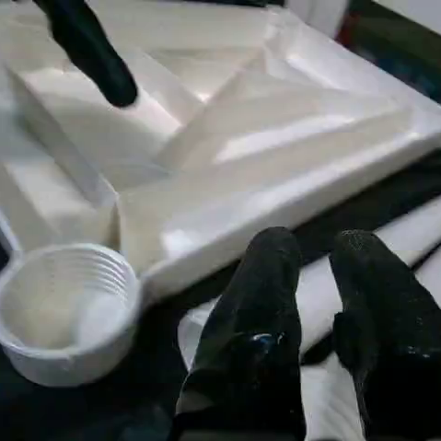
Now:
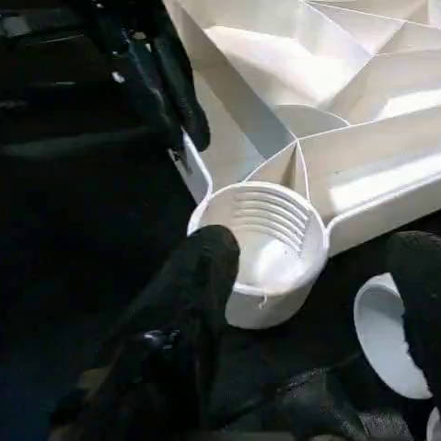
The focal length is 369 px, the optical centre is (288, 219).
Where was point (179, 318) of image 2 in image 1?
on the gripper
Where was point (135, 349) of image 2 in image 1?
on the gripper
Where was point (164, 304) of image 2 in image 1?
on the gripper
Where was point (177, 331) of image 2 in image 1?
on the gripper
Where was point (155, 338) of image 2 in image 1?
on the gripper
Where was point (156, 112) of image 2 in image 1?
out of view
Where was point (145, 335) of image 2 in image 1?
on the gripper
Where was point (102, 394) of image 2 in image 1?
on the gripper
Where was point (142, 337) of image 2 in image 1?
on the gripper
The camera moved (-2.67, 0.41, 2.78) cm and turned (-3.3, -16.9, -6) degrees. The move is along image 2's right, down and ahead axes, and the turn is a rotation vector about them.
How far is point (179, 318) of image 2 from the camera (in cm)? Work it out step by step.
In image 1: it moves with the camera, so can't triangulate
Estimated depth ≈ 6.9 cm
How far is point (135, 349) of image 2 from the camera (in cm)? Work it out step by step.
In image 1: it moves with the camera, so can't triangulate
Estimated depth ≈ 6.2 cm
